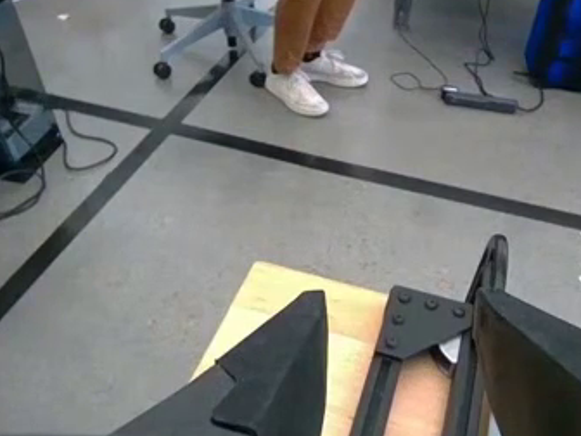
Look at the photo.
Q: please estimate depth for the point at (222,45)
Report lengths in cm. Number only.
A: 242
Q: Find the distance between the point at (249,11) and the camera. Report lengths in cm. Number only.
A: 235
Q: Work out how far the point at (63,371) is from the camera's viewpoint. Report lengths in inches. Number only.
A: 53
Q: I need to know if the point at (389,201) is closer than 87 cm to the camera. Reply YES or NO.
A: NO.
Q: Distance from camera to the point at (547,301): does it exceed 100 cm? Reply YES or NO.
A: YES.
